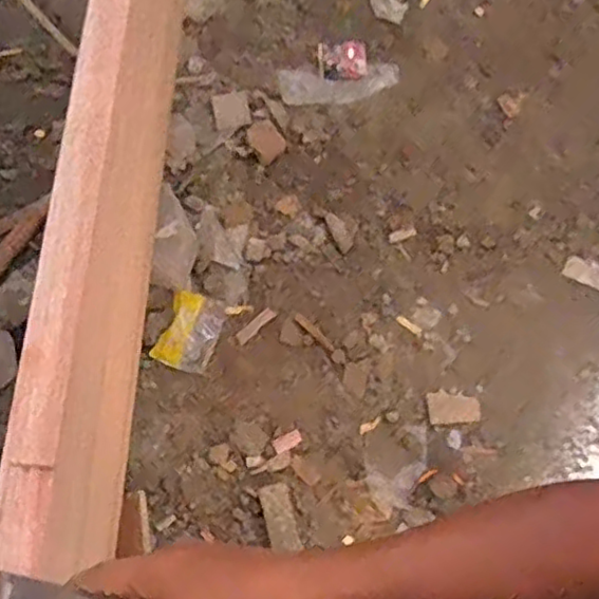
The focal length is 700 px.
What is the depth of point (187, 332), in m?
1.39
